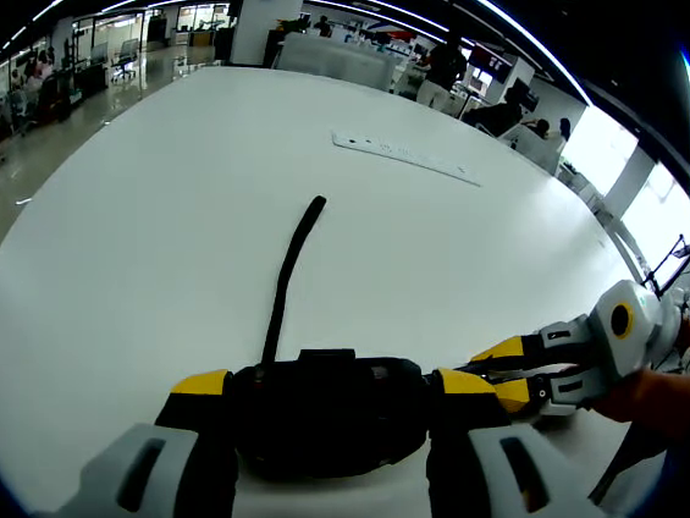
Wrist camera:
<question>How much further away from here is pixel (x=472, y=238) than pixel (x=506, y=351)? No need to be exact.</question>
<answer>approx. 134 millimeters</answer>
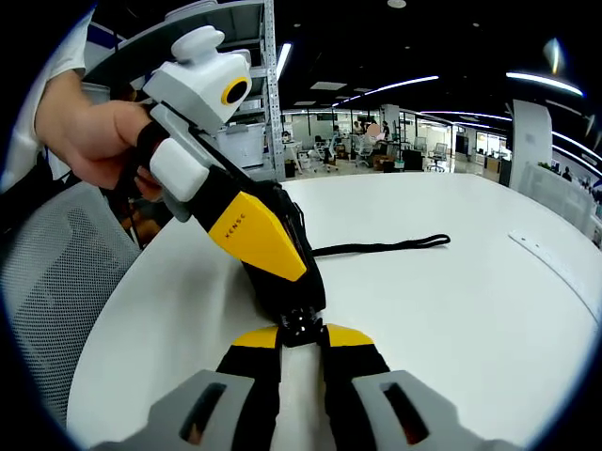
<question>How much further away from here is pixel (x=166, y=255) than pixel (x=241, y=345)? No need to be exact.</question>
<answer>approx. 149 millimeters</answer>
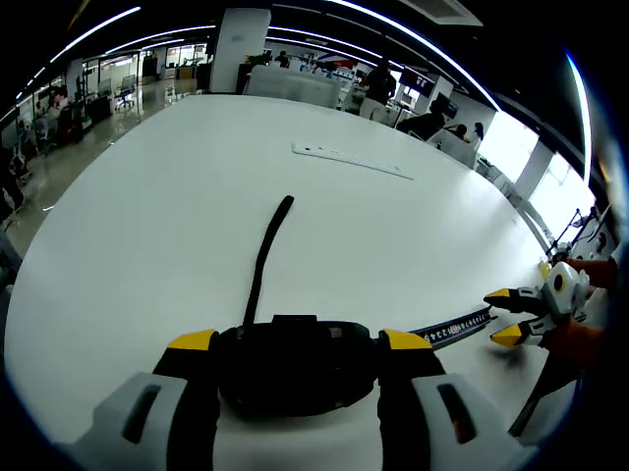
<question>How much further away from here is pixel (x=463, y=160) than pixel (x=327, y=204)? No need to be exact.</question>
<answer>approx. 872 millimeters</answer>
